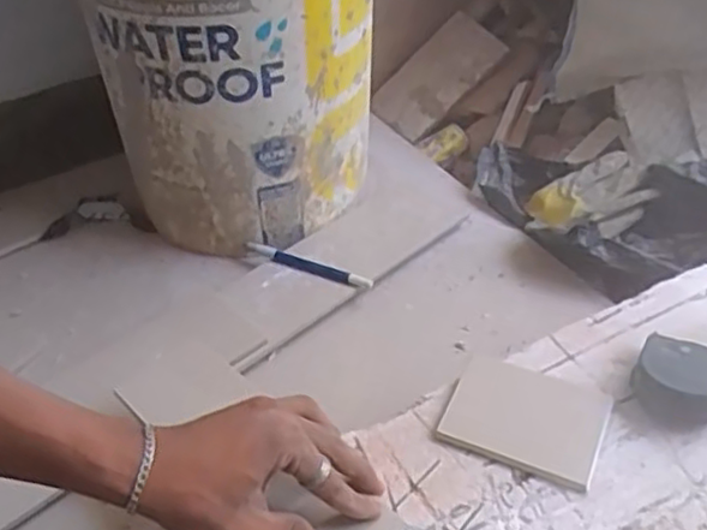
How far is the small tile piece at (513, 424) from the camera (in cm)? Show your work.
Edges: (452, 392), (600, 446)
Real span across the line of sight ~ 11.3 cm
Apparent span = sqrt((600 - 452)**2 + (446 - 392)**2) = 158 px
Focal length ~ 770 px
Distance = focal length * real span / apparent span = 770 * 11.3 / 158 = 55.1 cm
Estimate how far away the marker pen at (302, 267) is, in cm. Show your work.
Edges: (245, 246), (372, 286)
Real span across the line of sight ~ 13.6 cm
Apparent span = sqrt((372 - 245)**2 + (286 - 246)**2) = 133 px
Distance = focal length * real span / apparent span = 770 * 13.6 / 133 = 78.7 cm
